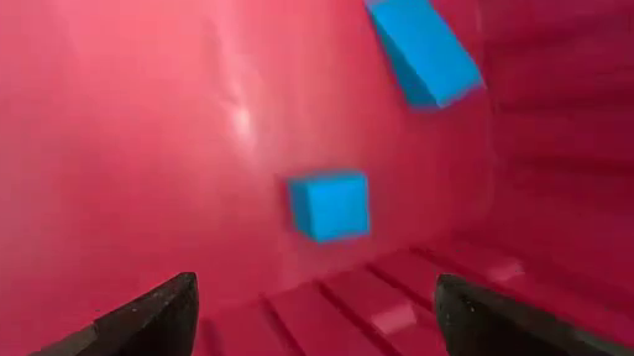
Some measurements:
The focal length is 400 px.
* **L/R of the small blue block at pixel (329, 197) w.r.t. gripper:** Right.
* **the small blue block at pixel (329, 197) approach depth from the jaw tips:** 8.4 cm.
